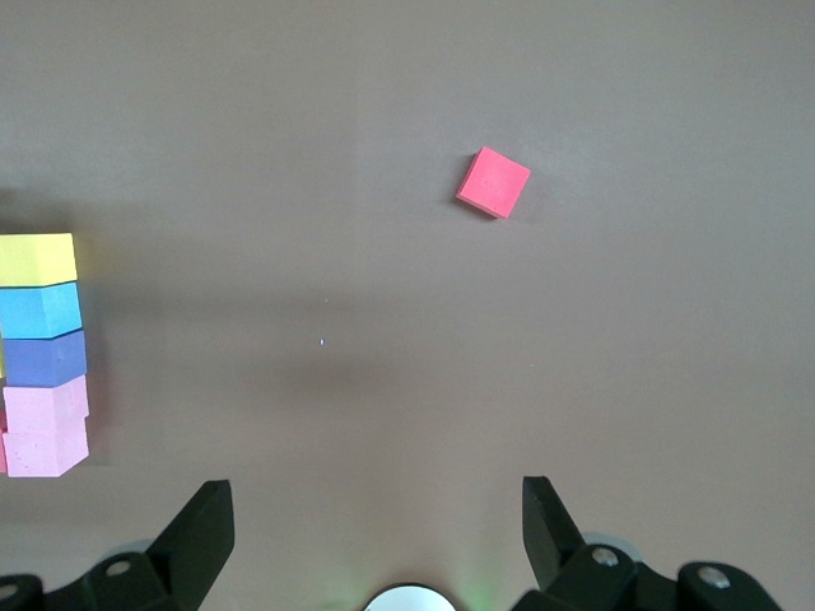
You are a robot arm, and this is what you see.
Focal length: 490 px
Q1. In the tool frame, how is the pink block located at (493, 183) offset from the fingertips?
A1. right by 4.2 in, up by 6.0 in and forward by 16.1 in

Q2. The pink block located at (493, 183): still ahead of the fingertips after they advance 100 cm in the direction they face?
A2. no

